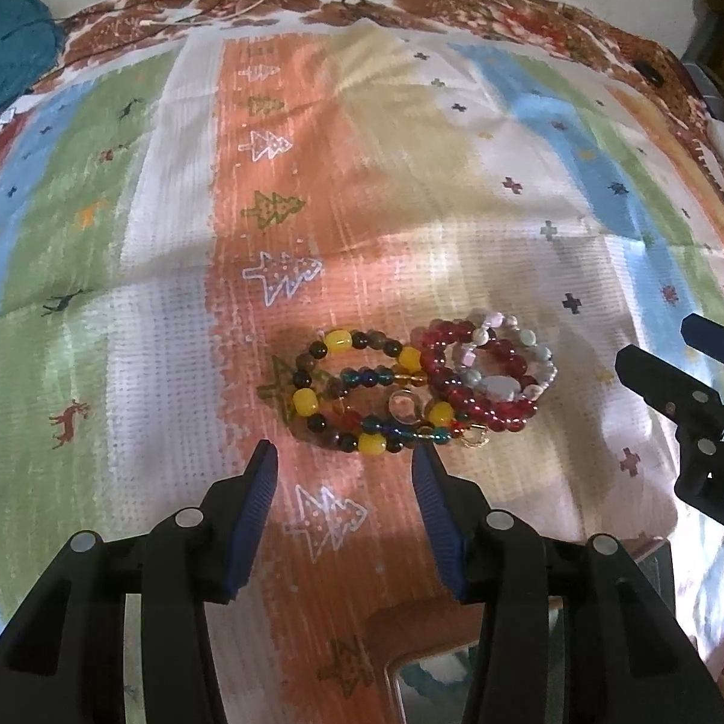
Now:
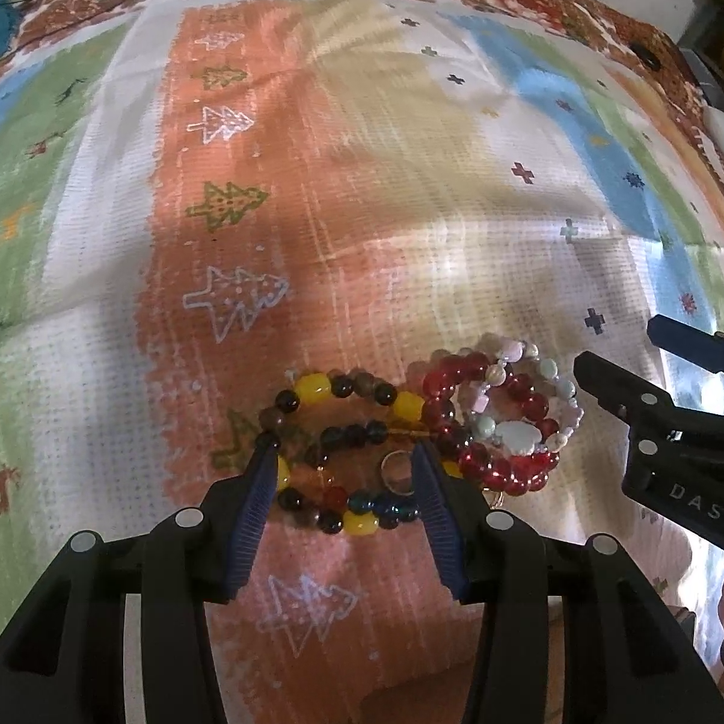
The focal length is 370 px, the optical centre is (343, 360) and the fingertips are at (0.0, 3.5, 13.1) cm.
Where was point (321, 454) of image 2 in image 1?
[342, 390]
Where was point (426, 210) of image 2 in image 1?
[426, 213]
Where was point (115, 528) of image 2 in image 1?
[173, 444]
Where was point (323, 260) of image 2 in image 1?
[347, 249]
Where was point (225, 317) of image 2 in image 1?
[274, 286]
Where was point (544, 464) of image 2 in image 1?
[523, 410]
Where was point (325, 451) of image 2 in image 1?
[345, 387]
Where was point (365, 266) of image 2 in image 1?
[378, 254]
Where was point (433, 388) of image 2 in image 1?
[429, 343]
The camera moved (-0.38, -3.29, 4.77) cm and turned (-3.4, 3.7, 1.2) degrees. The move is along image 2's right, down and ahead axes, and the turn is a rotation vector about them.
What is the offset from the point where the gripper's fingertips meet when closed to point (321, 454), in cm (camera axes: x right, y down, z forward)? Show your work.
Match in image 1: (342, 390)
Lens distortion: small
Without the rotation = (342, 390) rotated by (3.4, -3.7, -1.2) degrees = (319, 368)
Parallax in y = 368 − 454 = -86 px
Pixels from centre = 368 − 360 = 8 px
Depth = (focal length × move down − pixels from centre × move ahead) / parallax = (370 × (-3.29) − 8 × 4.77) / (-86) = (-1217.3 − 38.16) / (-86) = -1255.46 / (-86) = 14.6 cm
Right of the camera ≈ -0.9 cm
Down from the camera ≈ 3.9 cm
Offset = (right, down, depth) − fingertips = (-0.9, 3.9, 14.6) − (0.0, 3.5, 13.1) = (-0.9, 0.4, 1.5) cm
Between the fingers? maybe
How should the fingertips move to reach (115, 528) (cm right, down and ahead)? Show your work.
Match in image 1: (173, 444)
Lens distortion: too large to triangulate
Estimated depth ≈ 11.6 cm
Right of the camera ≈ -9.2 cm
Down from the camera ≈ 6.7 cm
Offset = (right, down, depth) − fingertips = (-9.2, 6.7, 11.6) − (0.0, 3.5, 13.1) = (-9.2, 3.2, -1.5) cm
Between the fingers? no
